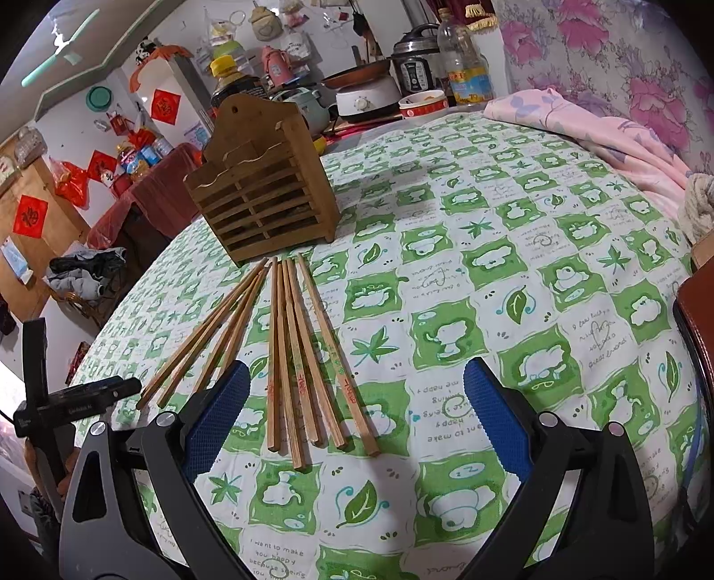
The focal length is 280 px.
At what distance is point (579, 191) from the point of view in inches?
7.84

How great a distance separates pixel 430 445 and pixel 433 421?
13 mm

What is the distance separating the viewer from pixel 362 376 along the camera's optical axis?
0.524ft

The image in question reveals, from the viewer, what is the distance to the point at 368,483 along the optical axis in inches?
4.34

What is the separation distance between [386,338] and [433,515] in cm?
11.1

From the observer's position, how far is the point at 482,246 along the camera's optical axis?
19.9 centimetres

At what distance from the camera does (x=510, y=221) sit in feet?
0.683

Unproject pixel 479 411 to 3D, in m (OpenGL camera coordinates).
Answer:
(0.049, -0.050, -0.094)

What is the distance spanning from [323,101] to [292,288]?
3.078 ft

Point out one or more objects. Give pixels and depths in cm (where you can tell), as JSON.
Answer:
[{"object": "slatted wooden utensil holder", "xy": [263, 200], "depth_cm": 26.9}, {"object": "green-and-white tablecloth", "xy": [512, 267], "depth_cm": 17.2}, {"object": "pink cloth", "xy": [602, 138]}]

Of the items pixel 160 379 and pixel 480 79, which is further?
pixel 480 79

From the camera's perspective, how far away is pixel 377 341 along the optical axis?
6.87 inches

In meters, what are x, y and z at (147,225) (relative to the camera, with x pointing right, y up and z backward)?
(-1.577, 0.450, -1.587)

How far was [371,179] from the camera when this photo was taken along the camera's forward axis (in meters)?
0.382

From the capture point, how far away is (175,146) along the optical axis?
1.978 m

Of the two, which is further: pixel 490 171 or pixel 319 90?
pixel 319 90

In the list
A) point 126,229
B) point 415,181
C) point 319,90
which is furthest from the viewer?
point 126,229

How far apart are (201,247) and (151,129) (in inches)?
113.52
